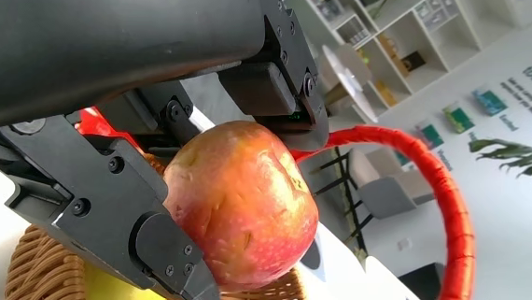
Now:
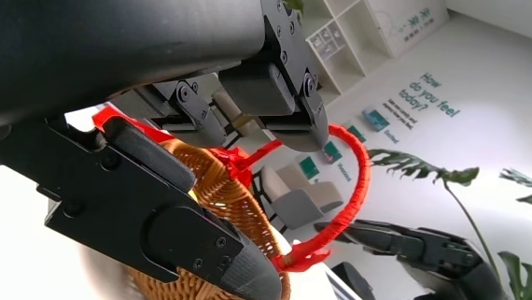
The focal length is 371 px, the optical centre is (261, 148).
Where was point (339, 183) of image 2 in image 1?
hidden
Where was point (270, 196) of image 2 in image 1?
[356, 182]
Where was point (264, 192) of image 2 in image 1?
[350, 176]
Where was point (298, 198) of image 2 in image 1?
[387, 186]
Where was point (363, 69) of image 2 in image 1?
[479, 42]
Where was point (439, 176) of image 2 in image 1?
out of view
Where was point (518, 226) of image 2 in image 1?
out of view
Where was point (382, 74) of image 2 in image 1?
[502, 48]
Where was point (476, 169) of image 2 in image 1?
out of view
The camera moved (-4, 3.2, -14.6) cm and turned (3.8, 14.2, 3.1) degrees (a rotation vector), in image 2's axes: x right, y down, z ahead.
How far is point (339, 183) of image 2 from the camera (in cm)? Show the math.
In image 1: hidden, so can't triangulate
Depth ≈ 348.7 cm
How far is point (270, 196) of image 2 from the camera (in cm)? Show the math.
In image 1: (356, 182)
Lens distortion: small
With the camera's turn undone = (356, 182) rotated by (-3.8, -14.2, -3.1) degrees = (265, 203)
Disparity in y = 203 − 196 = 7 px, too small to triangulate
Depth ≈ 306.2 cm
